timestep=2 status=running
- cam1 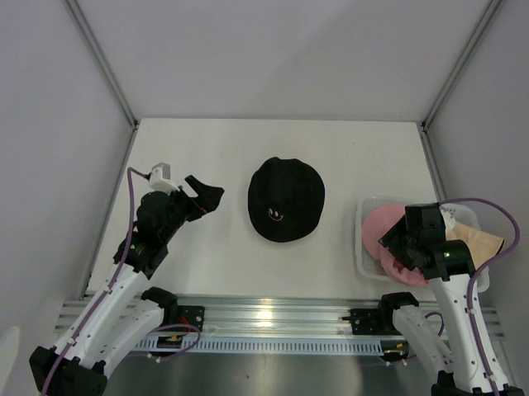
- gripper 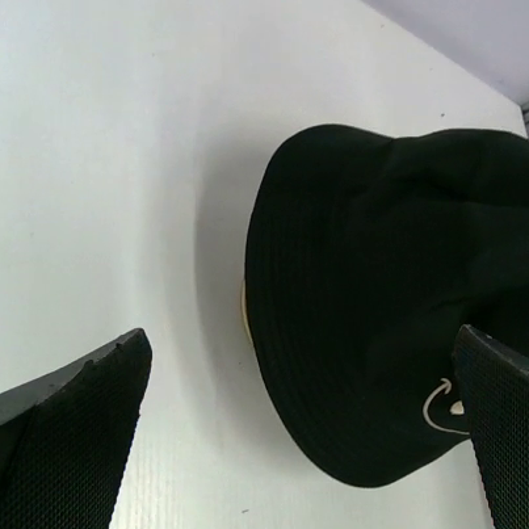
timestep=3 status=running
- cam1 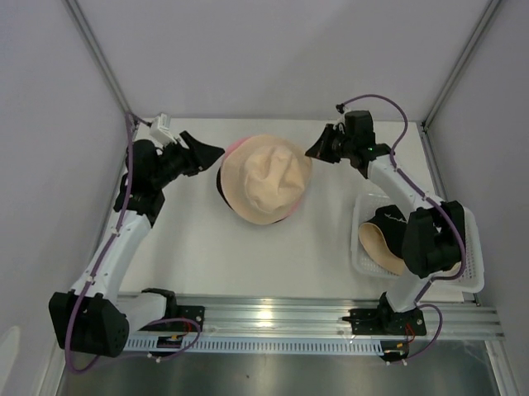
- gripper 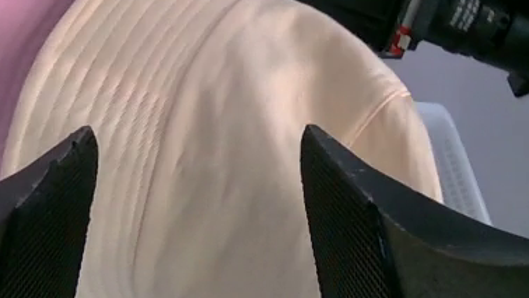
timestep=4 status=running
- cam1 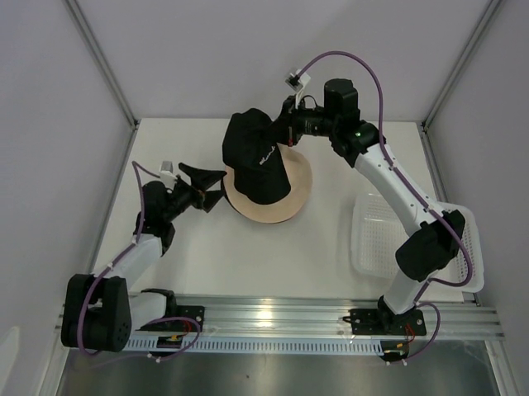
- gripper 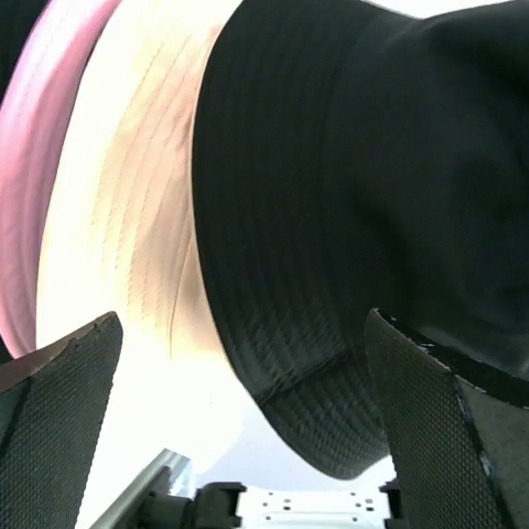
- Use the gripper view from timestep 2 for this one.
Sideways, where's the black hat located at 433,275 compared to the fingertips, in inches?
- 2.7 inches to the right
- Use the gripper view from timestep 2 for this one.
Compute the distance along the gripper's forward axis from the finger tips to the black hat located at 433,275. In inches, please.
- 3.6 inches
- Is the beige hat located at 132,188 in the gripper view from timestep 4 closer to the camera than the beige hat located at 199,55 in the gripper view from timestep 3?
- yes
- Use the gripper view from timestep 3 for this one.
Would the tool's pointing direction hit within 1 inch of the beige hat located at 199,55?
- no
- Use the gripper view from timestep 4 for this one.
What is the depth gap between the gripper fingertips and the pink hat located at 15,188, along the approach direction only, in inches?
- 1.5 inches
